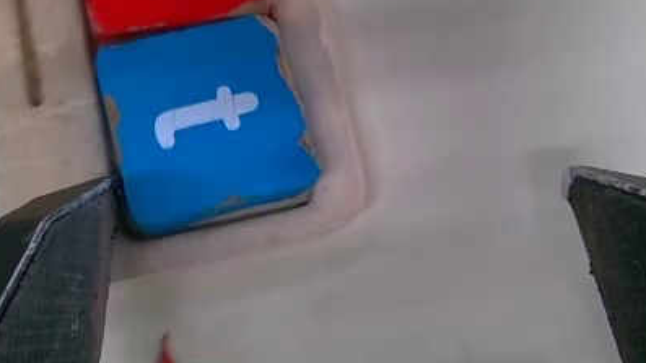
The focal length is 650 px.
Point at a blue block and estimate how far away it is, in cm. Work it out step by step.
Pixel: (207, 126)
Opposite edges: (185, 29), (230, 218)
Size in the image = √((230 − 185)² + (218 − 29)²) = 194 px
Physical size ≈ 3.2 cm
Distance = focal length × physical size / size in the image = 650 × 3.2 / 194 = 10.7 cm
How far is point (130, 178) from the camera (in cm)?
10.1
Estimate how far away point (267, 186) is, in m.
0.102
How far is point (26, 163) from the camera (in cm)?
10.5
